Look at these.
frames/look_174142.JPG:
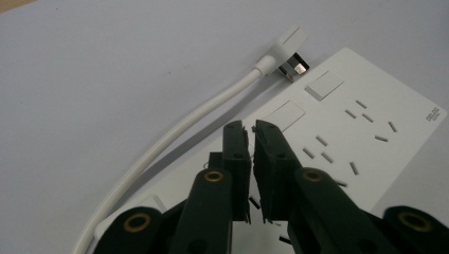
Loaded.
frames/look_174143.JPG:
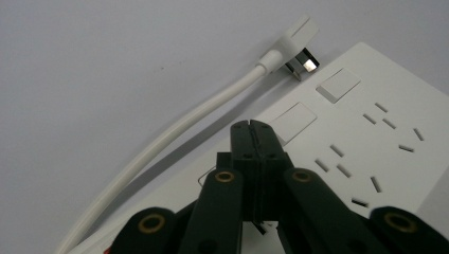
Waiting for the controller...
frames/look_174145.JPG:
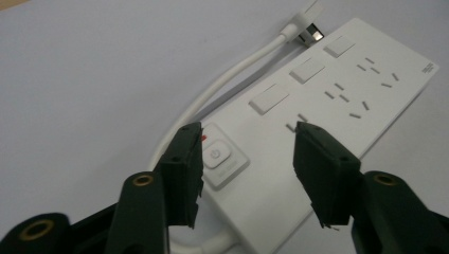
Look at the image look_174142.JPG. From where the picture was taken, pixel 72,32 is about 22.1cm away.
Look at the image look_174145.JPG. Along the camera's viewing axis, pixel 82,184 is 15.8cm out.
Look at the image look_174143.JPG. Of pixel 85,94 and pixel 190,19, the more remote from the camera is pixel 190,19.
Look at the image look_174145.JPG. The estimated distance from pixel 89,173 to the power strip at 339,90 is 19.3cm.
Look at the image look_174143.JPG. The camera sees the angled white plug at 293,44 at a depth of 15.0cm.
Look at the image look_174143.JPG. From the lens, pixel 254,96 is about 16.7cm away.
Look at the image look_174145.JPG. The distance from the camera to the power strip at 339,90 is 17.4cm.
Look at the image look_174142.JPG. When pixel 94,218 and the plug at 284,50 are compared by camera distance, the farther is the plug at 284,50.
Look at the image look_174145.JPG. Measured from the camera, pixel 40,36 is 22.7cm away.
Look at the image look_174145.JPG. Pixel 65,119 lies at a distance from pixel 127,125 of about 5.1cm.
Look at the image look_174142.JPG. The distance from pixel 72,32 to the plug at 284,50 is 20.1cm.
